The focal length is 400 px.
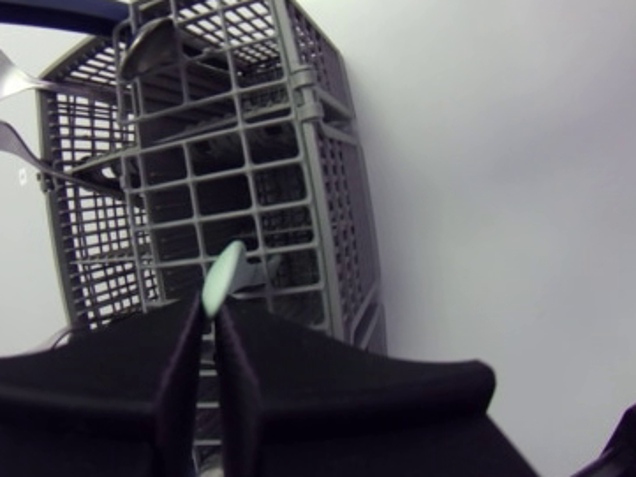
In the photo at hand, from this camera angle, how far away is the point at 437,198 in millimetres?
237

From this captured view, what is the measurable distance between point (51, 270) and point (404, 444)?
417 mm

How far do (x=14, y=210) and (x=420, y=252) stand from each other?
0.421m

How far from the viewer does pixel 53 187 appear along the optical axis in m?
0.176

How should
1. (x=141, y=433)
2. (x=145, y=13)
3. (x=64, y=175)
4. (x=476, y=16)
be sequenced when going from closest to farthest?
1. (x=141, y=433)
2. (x=145, y=13)
3. (x=64, y=175)
4. (x=476, y=16)

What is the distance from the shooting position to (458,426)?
45mm

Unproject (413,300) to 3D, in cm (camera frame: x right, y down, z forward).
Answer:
(6.2, 3.9, 25.0)

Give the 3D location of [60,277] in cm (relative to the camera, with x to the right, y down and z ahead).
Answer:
(-13.3, 2.4, 17.8)

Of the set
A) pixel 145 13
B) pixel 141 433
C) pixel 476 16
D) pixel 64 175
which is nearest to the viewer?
pixel 141 433

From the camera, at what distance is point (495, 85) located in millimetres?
215

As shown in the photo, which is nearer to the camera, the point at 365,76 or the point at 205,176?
the point at 205,176

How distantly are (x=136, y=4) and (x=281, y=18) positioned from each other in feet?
0.198

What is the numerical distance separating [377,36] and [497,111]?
88 mm

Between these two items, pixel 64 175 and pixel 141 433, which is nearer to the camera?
pixel 141 433

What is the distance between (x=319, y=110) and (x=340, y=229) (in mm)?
47

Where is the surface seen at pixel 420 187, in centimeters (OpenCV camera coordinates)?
(6.4, -2.9, 23.9)

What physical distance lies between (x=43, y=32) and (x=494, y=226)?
455 millimetres

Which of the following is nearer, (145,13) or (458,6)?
(145,13)

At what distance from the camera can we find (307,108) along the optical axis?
0.129 metres

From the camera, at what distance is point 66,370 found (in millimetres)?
42

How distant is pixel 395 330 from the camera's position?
0.256m

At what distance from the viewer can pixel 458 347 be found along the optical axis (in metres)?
0.246

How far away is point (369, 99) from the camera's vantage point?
23.8 centimetres
